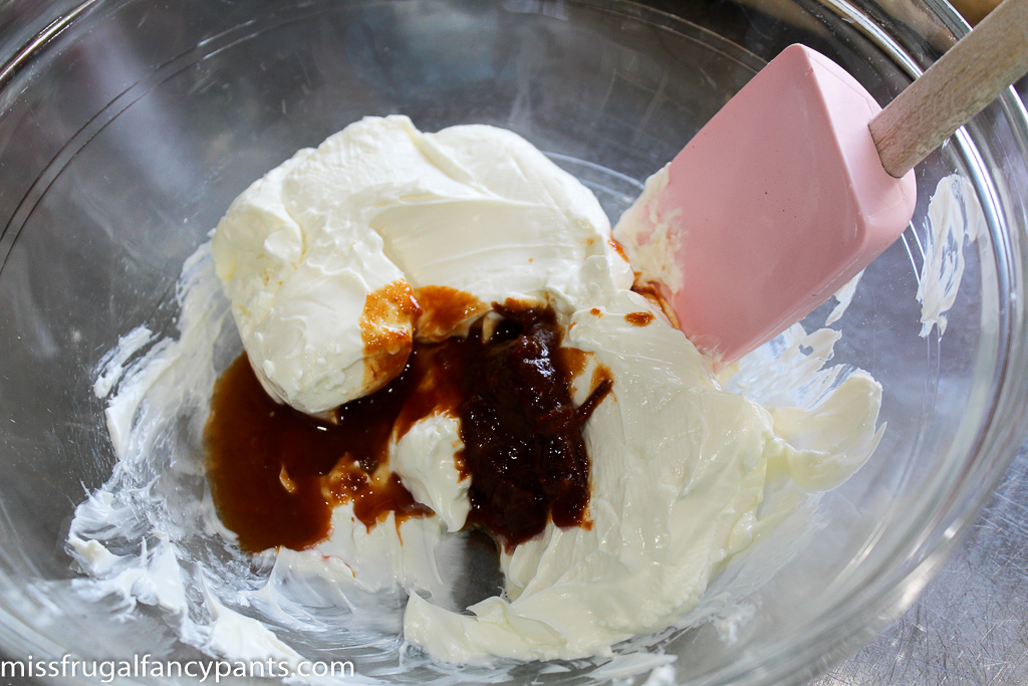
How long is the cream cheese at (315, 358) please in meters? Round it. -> 0.19
